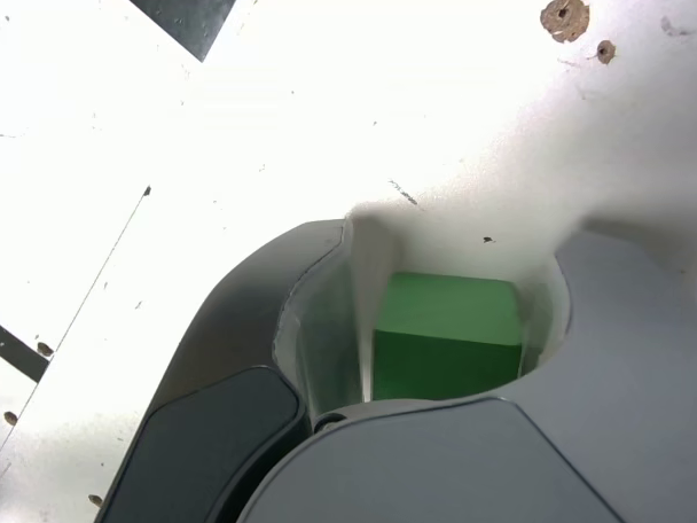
### Work out which of the surface at column 53, row 478 and the surface at column 110, row 207 is closer to the camera.
The surface at column 110, row 207.

### Estimate the distance between the camera and the surface at column 572, row 110. Answer in meters.
About 0.126 meters.

### In the actual world, the surface at column 79, row 203 is how far from the surface at column 271, row 418 (meters)?
About 0.154 meters.

